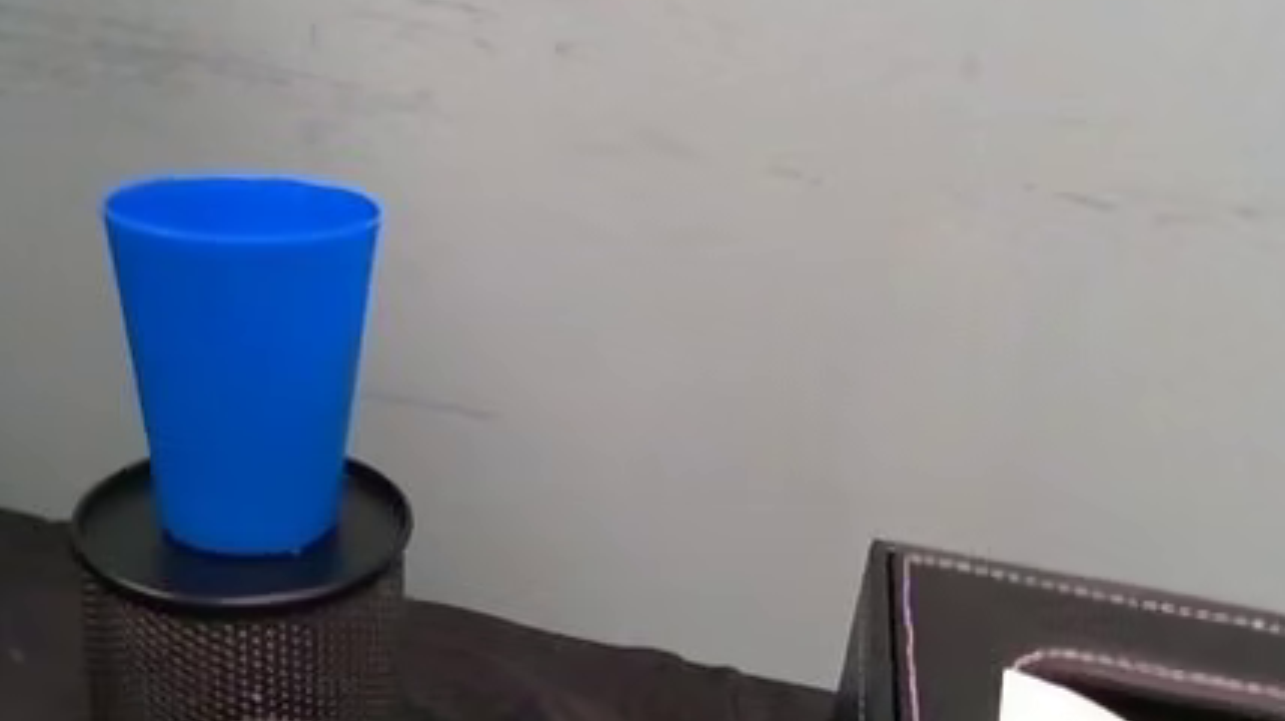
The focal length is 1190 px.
How far should the jaws open to grab the blue cup?
Options: 0.050 m | 0.010 m | 0.023 m | 0.108 m
Answer: 0.050 m
From end to end, how long is the blue cup?
Options: 0.094 m | 0.043 m
Answer: 0.094 m
